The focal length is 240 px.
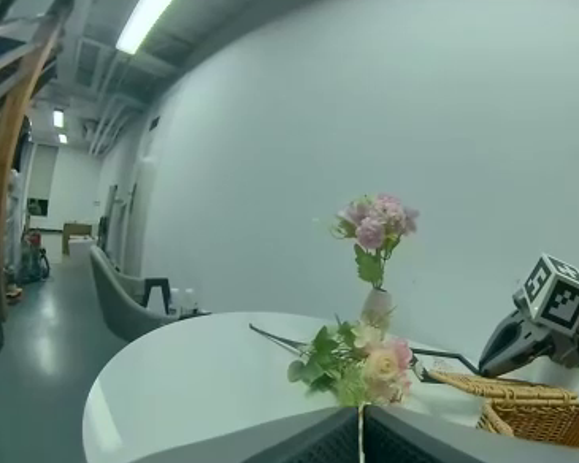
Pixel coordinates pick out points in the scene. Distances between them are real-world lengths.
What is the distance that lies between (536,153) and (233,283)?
3.838ft

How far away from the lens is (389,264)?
1.973 ft

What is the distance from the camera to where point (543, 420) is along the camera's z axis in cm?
11.0

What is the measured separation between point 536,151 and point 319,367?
2.246 ft

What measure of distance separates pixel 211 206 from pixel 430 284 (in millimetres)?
1158

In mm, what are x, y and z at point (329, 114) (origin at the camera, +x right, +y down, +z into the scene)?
(126, -432, 876)

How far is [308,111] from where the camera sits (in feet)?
3.139

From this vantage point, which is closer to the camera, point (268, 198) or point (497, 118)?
point (497, 118)

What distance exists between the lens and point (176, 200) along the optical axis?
176.3 cm

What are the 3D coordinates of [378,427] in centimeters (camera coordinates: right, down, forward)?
(3.1, 7.6, 6.9)

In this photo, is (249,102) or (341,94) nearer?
(341,94)

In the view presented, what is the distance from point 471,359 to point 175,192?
1.984 metres

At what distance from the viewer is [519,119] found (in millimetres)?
430

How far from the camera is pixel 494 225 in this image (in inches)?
17.13

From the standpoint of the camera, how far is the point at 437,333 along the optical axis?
47.4cm

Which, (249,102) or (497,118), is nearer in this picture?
(497,118)

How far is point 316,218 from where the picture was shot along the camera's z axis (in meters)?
0.817

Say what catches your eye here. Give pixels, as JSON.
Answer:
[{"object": "box", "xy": [576, 424]}]
